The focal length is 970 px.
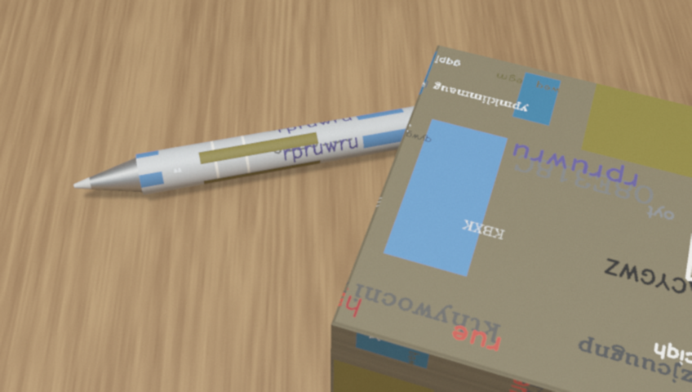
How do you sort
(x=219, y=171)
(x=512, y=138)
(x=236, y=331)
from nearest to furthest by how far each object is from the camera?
1. (x=512, y=138)
2. (x=236, y=331)
3. (x=219, y=171)

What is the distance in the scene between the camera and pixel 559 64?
36.2cm

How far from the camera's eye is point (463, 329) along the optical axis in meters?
0.228

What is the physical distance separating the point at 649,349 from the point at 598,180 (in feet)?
0.163

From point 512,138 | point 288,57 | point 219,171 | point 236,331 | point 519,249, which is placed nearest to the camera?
point 519,249

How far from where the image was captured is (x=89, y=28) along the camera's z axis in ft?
1.214

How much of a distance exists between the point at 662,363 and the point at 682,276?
0.025 m

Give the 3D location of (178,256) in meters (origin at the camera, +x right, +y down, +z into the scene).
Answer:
(-0.054, 0.019, 0.309)

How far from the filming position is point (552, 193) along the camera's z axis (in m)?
0.253

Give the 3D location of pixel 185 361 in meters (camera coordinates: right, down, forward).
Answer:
(-0.048, 0.049, 0.288)

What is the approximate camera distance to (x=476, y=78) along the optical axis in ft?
0.906

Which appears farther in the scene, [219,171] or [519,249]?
[219,171]

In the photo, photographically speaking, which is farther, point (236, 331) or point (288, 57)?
point (288, 57)

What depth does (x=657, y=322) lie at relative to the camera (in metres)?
0.230

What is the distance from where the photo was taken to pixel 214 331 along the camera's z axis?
29.4 cm

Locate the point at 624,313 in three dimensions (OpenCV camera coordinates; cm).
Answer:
(6.7, 2.8, 23.2)

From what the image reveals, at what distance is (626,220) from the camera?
0.248 metres

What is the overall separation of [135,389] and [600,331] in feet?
0.443

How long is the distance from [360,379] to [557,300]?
0.177 ft

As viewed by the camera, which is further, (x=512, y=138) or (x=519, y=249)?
(x=512, y=138)

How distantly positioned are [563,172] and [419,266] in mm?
49

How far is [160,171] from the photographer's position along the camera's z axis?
31.4 centimetres

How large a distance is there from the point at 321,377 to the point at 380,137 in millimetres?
86
